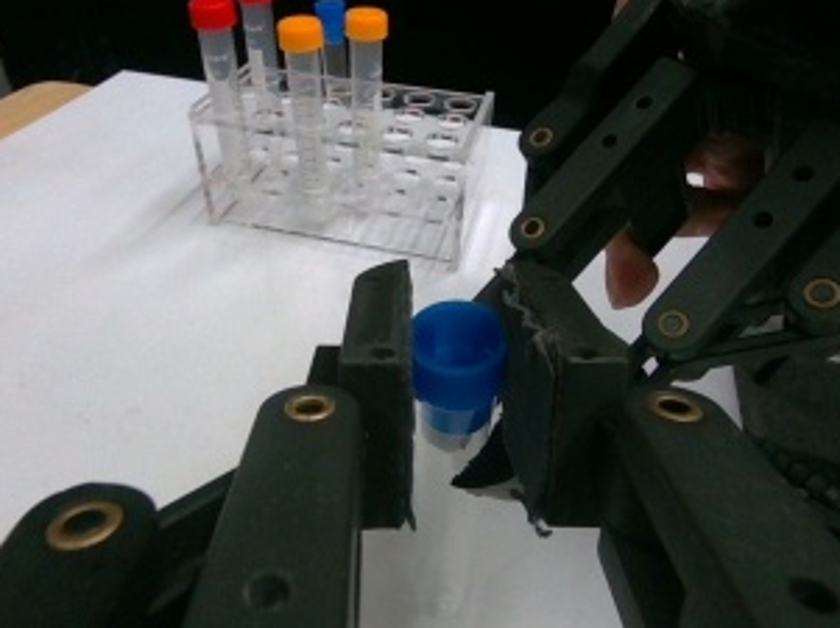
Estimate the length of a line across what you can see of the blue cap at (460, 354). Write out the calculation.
Physical size ≈ 2.2 cm
Opposite edges: (460, 302), (460, 434)
Size in pixels = 434 − 302 = 132 px
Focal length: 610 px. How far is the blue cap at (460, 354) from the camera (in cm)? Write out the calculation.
Distance = focal length × physical size ÷ size in pixels = 610 × 2.2 ÷ 132 = 10.2 cm
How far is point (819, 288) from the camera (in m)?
0.10
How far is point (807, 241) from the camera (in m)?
0.10
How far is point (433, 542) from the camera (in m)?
0.22
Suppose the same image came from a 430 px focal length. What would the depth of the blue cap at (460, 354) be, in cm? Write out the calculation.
Distance = focal length × physical size ÷ size in pixels = 430 × 2.2 ÷ 132 = 7.2 cm
